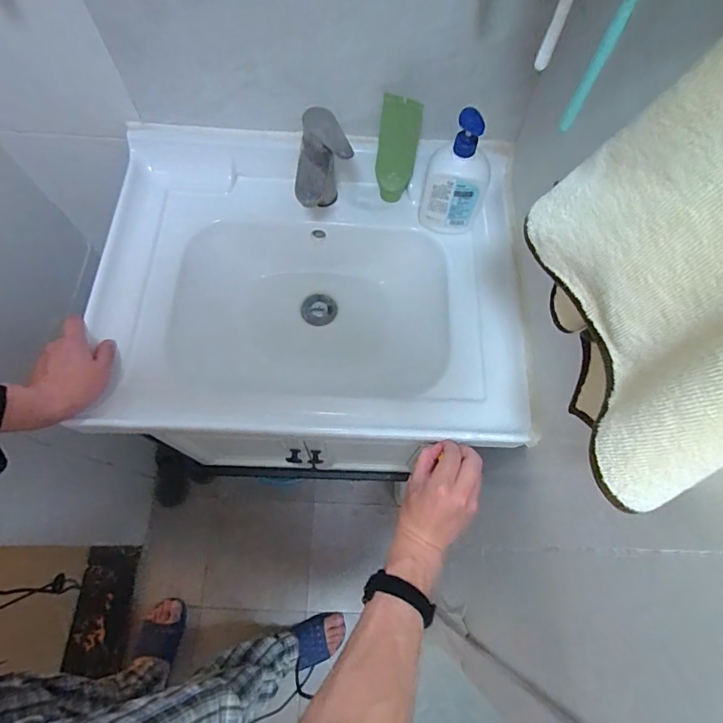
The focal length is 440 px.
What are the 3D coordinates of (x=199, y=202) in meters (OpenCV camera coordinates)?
(-0.265, -0.260, 0.718)

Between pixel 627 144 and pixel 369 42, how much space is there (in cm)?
47.2

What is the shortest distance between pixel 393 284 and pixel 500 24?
375 millimetres

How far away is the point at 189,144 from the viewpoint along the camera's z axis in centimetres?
69.9

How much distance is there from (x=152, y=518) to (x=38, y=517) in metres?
0.496

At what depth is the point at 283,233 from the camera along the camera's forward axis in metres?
0.739

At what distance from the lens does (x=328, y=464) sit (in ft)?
3.113

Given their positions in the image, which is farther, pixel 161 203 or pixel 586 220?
pixel 161 203

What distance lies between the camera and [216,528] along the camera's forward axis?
131.5 centimetres

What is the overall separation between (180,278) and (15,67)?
1.156ft

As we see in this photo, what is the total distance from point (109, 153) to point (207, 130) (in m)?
0.210

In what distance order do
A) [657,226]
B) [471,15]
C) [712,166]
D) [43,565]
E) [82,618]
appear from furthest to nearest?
1. [82,618]
2. [43,565]
3. [471,15]
4. [657,226]
5. [712,166]

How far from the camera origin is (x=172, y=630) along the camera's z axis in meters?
1.178

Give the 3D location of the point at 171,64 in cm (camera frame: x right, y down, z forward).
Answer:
(-26.4, -41.4, 61.4)

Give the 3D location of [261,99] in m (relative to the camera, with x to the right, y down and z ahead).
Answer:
(-0.148, -0.386, 0.649)

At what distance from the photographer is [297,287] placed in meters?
0.786

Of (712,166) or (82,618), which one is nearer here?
(712,166)

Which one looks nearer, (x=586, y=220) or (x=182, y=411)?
(x=586, y=220)

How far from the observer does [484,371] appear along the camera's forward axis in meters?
0.629

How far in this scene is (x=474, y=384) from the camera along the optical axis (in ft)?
2.030

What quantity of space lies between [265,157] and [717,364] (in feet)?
2.231

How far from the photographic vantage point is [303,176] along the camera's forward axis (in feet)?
1.970

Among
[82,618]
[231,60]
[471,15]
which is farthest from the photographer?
[82,618]
